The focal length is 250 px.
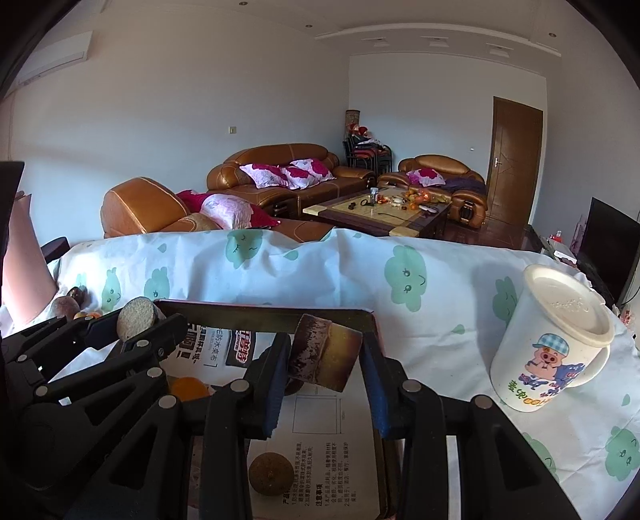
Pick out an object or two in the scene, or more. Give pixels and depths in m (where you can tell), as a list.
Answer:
- small brown ball (270, 473): 0.097 m
- brown slice (325, 353): 0.107 m
- mug (549, 340)

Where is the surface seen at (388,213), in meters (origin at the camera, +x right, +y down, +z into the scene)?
(0.453, -0.429, 1.617)

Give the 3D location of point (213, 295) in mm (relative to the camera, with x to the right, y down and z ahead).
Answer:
(-114, 21, 239)

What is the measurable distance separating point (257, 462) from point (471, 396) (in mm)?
167

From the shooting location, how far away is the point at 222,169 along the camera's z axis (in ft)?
7.34

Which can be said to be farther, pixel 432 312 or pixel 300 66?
pixel 300 66

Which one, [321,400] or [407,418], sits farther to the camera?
[321,400]

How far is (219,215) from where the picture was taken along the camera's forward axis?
1198 mm

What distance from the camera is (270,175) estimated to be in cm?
221.9

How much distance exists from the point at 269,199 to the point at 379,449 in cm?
204.5

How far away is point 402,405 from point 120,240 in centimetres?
40.1

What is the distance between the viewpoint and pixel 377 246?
24.5 centimetres

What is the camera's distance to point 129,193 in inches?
37.09

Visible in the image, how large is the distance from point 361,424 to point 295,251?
165mm

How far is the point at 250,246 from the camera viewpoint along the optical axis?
0.25 meters

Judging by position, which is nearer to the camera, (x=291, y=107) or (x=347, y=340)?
(x=347, y=340)

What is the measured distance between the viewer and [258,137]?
266.1cm

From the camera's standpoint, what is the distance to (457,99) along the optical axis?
9.120 ft
